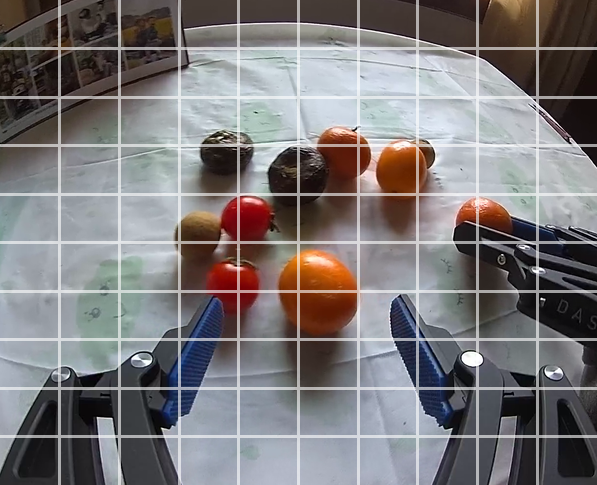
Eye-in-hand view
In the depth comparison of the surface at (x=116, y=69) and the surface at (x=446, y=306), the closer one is the surface at (x=446, y=306).
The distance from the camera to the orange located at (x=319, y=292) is 12.7 cm.
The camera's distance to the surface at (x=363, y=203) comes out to 18.4 cm.
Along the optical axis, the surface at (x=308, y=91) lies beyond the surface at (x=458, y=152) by 4.9 cm.
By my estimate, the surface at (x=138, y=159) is 20.5 cm from the camera.
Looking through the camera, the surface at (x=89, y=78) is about 26.4 cm away.
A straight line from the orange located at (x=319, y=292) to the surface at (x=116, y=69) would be 36.6 cm long.
